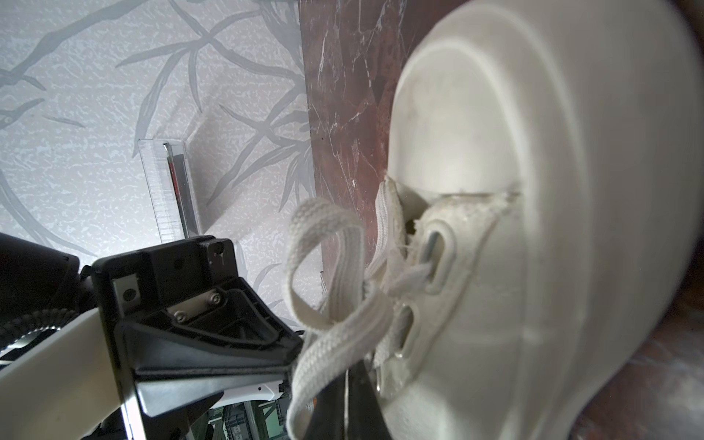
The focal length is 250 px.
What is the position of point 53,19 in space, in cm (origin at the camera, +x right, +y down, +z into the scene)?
(-61.3, -40.3, 52.5)

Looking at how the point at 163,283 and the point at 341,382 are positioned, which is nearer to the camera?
the point at 341,382

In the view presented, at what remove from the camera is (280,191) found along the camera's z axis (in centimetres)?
74.1

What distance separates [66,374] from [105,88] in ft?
2.385

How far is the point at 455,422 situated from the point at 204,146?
752 millimetres

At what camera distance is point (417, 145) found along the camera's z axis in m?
0.078

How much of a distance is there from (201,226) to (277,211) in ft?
0.703

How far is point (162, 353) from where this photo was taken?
0.115 m

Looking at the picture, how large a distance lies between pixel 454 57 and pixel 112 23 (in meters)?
0.819

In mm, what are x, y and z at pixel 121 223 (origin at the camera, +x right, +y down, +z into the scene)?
(-589, 5, 659)

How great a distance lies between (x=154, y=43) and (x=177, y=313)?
717mm

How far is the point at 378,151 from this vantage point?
0.239 meters

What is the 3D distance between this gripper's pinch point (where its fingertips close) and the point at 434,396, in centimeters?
3.4

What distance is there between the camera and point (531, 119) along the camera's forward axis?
0.169ft

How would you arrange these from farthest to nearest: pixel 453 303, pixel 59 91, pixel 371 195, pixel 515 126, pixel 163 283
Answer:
pixel 59 91
pixel 371 195
pixel 163 283
pixel 453 303
pixel 515 126

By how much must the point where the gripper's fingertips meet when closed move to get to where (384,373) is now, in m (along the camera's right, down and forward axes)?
(0.017, 0.005, 0.003)

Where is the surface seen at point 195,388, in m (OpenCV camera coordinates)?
(-0.068, 0.072, 0.115)

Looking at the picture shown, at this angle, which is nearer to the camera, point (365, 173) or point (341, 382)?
point (341, 382)

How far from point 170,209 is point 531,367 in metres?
0.680

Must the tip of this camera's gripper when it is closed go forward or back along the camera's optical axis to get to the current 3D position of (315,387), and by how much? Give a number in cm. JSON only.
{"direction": "back", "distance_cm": 2.0}

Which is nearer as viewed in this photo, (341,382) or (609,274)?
(609,274)

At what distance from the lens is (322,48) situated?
0.401 meters

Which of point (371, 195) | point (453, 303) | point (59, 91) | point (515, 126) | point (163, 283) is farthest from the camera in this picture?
point (59, 91)

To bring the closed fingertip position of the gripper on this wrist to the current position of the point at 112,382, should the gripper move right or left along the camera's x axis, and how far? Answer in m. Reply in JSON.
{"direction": "left", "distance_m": 0.120}

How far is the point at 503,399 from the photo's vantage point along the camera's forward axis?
0.070 m

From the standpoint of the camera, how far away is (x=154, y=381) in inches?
4.63

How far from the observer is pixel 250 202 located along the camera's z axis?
729 mm
